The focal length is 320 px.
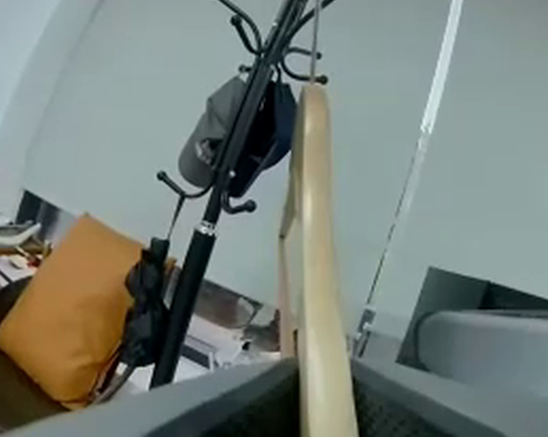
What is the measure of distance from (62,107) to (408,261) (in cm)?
173.5

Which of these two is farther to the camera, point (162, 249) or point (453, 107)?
point (453, 107)

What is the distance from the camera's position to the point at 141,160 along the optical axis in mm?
1277

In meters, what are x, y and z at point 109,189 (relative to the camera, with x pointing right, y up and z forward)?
(-0.699, 0.116, 1.304)

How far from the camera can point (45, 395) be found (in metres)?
0.757

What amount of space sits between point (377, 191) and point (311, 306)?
97.9 cm

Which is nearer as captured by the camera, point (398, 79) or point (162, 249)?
point (162, 249)

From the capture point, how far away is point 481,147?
0.937 m

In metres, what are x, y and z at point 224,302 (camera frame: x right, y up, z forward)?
(-0.208, -0.344, 1.304)

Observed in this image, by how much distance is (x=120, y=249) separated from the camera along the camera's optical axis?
99.6cm

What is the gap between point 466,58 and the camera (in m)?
0.972

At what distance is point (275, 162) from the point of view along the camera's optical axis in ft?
2.254

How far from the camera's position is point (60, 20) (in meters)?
1.347

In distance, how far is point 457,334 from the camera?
4.11 inches

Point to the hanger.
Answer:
(313, 365)

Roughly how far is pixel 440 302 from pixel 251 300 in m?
0.664

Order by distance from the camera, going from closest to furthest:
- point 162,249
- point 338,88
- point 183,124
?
1. point 162,249
2. point 338,88
3. point 183,124

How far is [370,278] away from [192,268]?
599 mm
